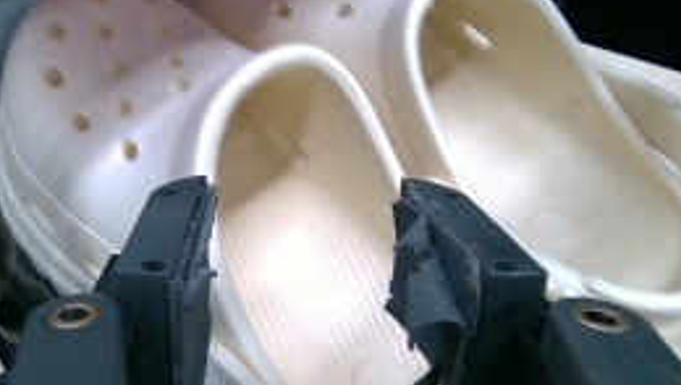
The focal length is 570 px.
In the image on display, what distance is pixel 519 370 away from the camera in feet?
0.26

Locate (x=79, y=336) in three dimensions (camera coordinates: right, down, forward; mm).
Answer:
(-30, 17, 61)

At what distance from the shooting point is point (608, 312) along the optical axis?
2.89 inches

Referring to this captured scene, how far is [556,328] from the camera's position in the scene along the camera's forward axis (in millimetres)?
69

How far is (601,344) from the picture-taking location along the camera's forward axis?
0.219 ft

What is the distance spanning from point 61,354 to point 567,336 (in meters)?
0.06

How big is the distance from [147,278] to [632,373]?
5.5cm

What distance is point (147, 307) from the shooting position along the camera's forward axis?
0.231 feet

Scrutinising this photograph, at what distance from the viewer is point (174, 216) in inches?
3.37

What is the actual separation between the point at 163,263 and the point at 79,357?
0.060 feet

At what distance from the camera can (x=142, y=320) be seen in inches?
2.78

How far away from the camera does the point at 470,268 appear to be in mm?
77

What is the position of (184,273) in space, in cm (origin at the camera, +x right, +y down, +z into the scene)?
(-2.1, 1.1, 7.3)

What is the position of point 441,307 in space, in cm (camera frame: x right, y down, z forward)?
(1.3, 1.5, 7.7)

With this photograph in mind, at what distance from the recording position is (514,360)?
78 millimetres
